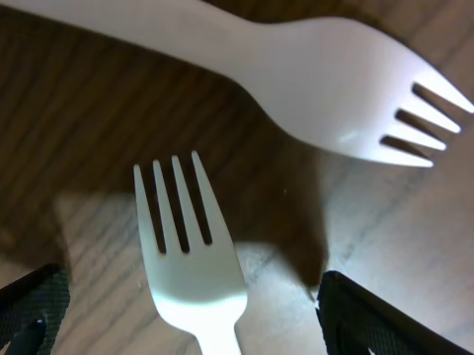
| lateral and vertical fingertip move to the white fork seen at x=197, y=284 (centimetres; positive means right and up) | [+0.2, +0.5] |
